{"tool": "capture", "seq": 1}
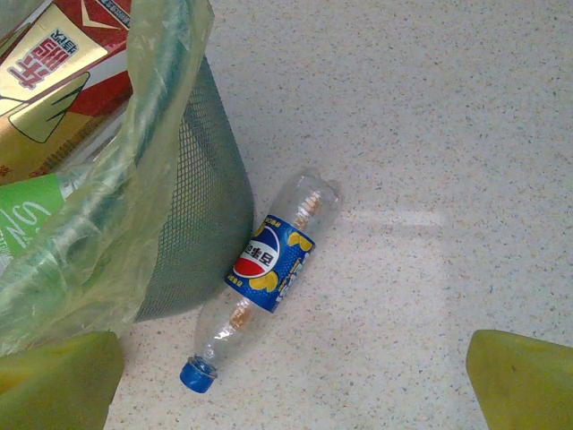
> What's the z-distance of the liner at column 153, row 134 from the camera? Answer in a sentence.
I'd estimate 11 centimetres.
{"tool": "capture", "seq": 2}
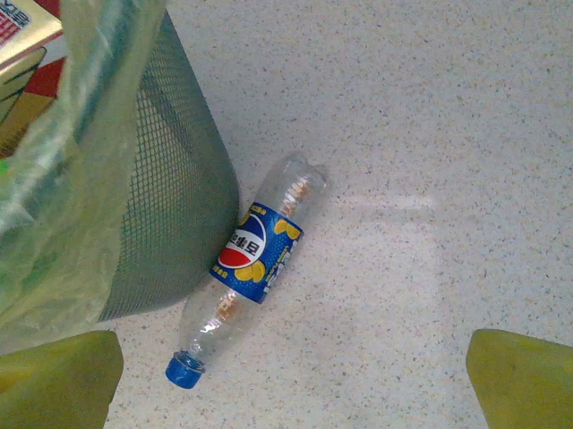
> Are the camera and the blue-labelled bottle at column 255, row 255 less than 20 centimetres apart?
no
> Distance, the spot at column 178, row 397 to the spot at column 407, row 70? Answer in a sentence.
It comes to 42 centimetres.
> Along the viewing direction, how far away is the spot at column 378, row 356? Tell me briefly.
Looks like 33 centimetres.
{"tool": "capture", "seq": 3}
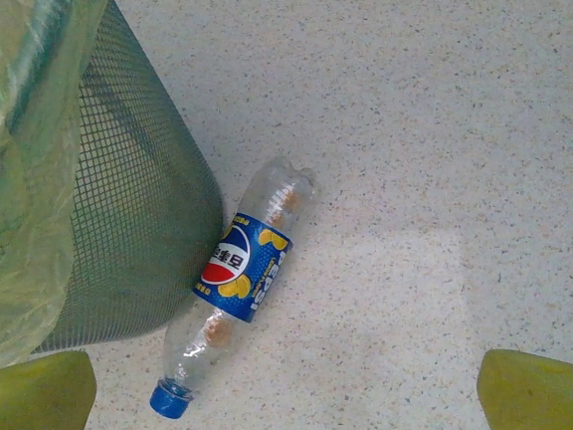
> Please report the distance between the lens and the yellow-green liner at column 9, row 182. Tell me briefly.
Somewhere near 11 centimetres.
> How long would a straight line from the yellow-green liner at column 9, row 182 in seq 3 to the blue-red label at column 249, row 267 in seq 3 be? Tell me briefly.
Around 21 centimetres, point to point.
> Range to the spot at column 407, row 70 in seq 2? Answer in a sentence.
I'd say 40 centimetres.
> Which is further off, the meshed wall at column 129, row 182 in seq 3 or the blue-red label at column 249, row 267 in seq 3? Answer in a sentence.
The blue-red label sits farther back.
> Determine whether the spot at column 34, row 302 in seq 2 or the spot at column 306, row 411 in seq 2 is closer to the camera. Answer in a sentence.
The spot at column 34, row 302 in seq 2 is closer to the camera.
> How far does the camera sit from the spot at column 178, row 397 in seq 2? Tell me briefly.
Depth: 34 centimetres.
